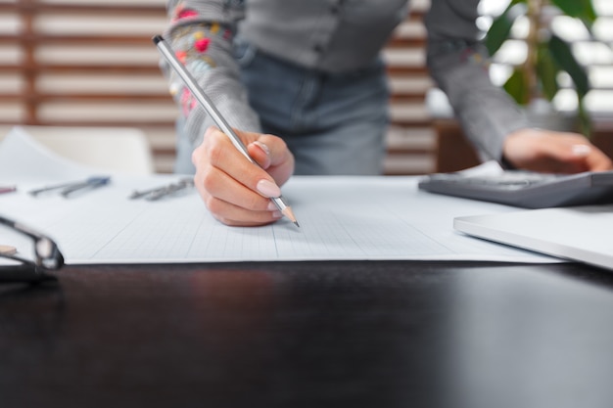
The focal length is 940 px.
camera-to-plant leaf at column 569, row 65 minus camera-to-spot at column 599, row 330 (cm)? A rough figure will do.
Answer:
Approx. 113 cm
Is the spot at column 445, row 52 less than 200 cm out from the lens?
Answer:
Yes
Order the spot at column 612, row 99 and the spot at column 453, row 60 by distance to the camera: which is closest?
Answer:
The spot at column 453, row 60
Distance of the plant leaf at column 569, row 65 relative to the spot at column 599, row 330 (cm)? A rough figure will do.
Answer:
Approx. 122 cm
Checking: how far is the spot at column 445, row 52 from the spot at column 453, row 60 (cm)? A rough figure will do.
Answer:
Approx. 2 cm
